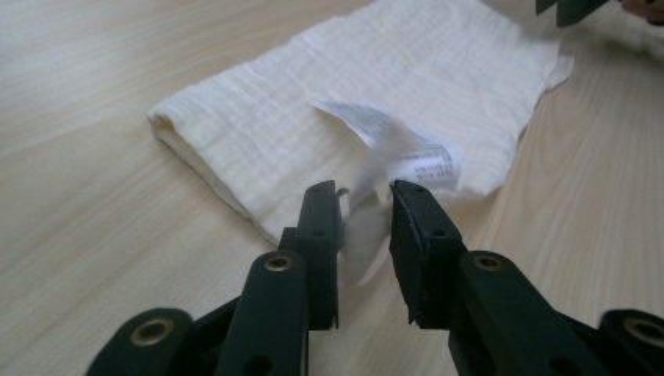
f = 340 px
Q: How much further from the lens than the surface at [88, 187] is the folded cloth seen at [376, 86]?
A: 7.2cm
Q: What's the camera depth reading for the surface at [531, 160]?
A: 19.6cm
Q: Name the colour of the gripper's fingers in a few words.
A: Black
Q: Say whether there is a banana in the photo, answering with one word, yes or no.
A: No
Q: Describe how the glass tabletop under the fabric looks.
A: The tabletop isn't glass; it has a light wood-grain surface.
